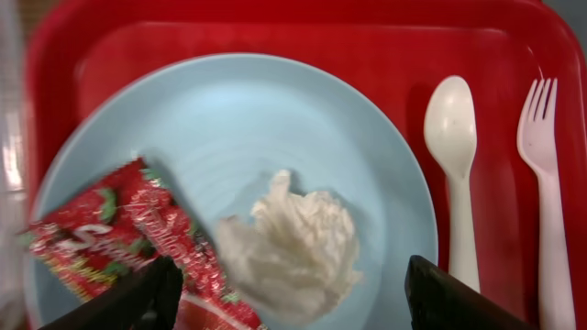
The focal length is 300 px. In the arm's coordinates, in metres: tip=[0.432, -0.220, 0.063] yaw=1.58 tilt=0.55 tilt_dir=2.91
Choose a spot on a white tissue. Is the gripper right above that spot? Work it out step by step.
White tissue: pixel (288, 257)
Going straight down, the gripper lands at: (275, 240)
Gap right in the picture ≈ 0.007 m
Gap up in the picture ≈ -0.009 m
Picture right, in the arm's axes = (cos(yaw), sin(yaw)) = (cos(1.58), sin(1.58)) = (-0.009, 1.000)
Picture up, in the arm's axes = (-sin(yaw), cos(yaw)) = (-1.000, -0.009)
Move = gap right × picture right + gap up × picture up = 0.007 × (-0.009, 1.000) + (-0.009) × (-1.000, -0.009) = (0.009, 0.007) m
Goal = tip + move = (0.432, -0.220) + (0.009, 0.007) = (0.441, -0.213) m
Distance to move = √(0.009² + 0.007²) = 0.011 m
Lined up (within 0.02 m)? 0.011 < 0.02, so yes
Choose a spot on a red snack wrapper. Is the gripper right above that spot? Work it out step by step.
Red snack wrapper: pixel (86, 239)
Going straight down, the gripper lands at: (275, 240)
Gap right in the picture ≈ -0.083 m
Gap up in the picture ≈ 0.003 m
Picture right, in the arm's axes = (cos(yaw), sin(yaw)) = (cos(1.58), sin(1.58)) = (-0.009, 1.000)
Picture up, in the arm's axes = (-sin(yaw), cos(yaw)) = (-1.000, -0.009)
Move = gap right × picture right + gap up × picture up = -0.083 × (-0.009, 1.000) + 0.003 × (-1.000, -0.009) = (-0.002, -0.083) m
Goal = tip + move = (0.432, -0.220) + (-0.002, -0.083) = (0.430, -0.303) m
Distance to move = √((-0.002)² + (-0.083)²) = 0.083 m
Lined up (within 0.02 m)? 0.083 ≥ 0.02, so no
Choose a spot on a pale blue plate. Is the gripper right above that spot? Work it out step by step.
Pale blue plate: pixel (231, 117)
Going straight down, the gripper lands at: (275, 240)
Gap right in the picture ≈ -0.023 m
Gap up in the picture ≈ 0.062 m
Picture right, in the arm's axes = (cos(yaw), sin(yaw)) = (cos(1.58), sin(1.58)) = (-0.009, 1.000)
Picture up, in the arm's axes = (-sin(yaw), cos(yaw)) = (-1.000, -0.009)
Move = gap right × picture right + gap up × picture up = -0.023 × (-0.009, 1.000) + 0.062 × (-1.000, -0.009) = (-0.062, -0.024) m
Goal = tip + move = (0.432, -0.220) + (-0.062, -0.024) = (0.370, -0.244) m
Distance to move = √((-0.062)² + (-0.024)²) = 0.066 m
Lined up (within 0.02 m)? 0.066 ≥ 0.02, so no
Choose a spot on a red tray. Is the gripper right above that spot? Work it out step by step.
Red tray: pixel (390, 44)
Going straight down, the gripper lands at: (275, 240)
Gap right in the picture ≈ 0.066 m
Gap up in the picture ≈ 0.112 m
Picture right, in the arm's axes = (cos(yaw), sin(yaw)) = (cos(1.58), sin(1.58)) = (-0.009, 1.000)
Picture up, in the arm's axes = (-sin(yaw), cos(yaw)) = (-1.000, -0.009)
Move = gap right × picture right + gap up × picture up = 0.066 × (-0.009, 1.000) + 0.112 × (-1.000, -0.009) = (-0.113, 0.065) m
Goal = tip + move = (0.432, -0.220) + (-0.113, 0.065) = (0.319, -0.155) m
Distance to move = √((-0.113)² + 0.065²) = 0.130 m
Lined up (within 0.02 m)? 0.130 ≥ 0.02, so no
